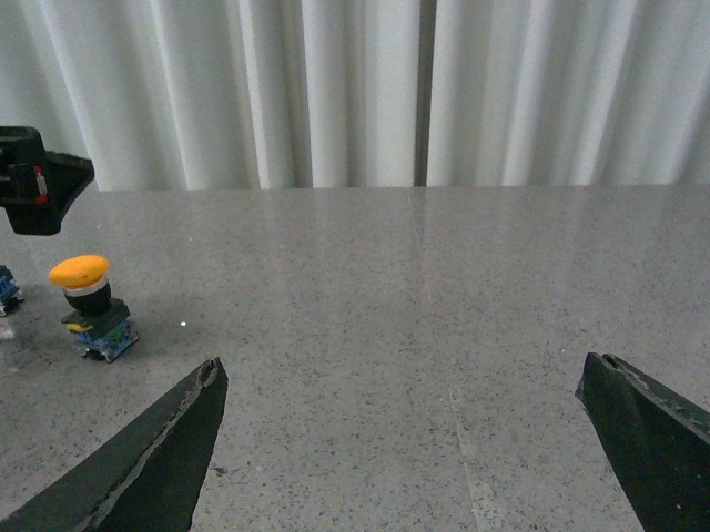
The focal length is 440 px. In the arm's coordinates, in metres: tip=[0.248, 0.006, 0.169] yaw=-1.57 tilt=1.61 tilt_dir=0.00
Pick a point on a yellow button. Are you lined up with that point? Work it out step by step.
Yellow button: pixel (80, 272)
Going straight down, the gripper lands: below the picture
Gap right in the picture ≈ -0.206 m
Gap up in the picture ≈ 0.198 m
Picture right, in the arm's axes = (cos(yaw), sin(yaw)) = (cos(-1.57), sin(-1.57)) = (0.001, -1.000)
Picture up, in the arm's axes = (-sin(yaw), cos(yaw)) = (1.000, 0.001)
Move = gap right × picture right + gap up × picture up = -0.206 × (0.001, -1.000) + 0.198 × (1.000, 0.001) = (0.198, 0.206) m
Target = tip + move = (0.248, 0.006) + (0.198, 0.206) = (0.446, 0.212) m
Distance to move = √(0.198² + 0.206²) = 0.286 m
Lined up (within 0.02 m)? 0.286 ≥ 0.02, so no
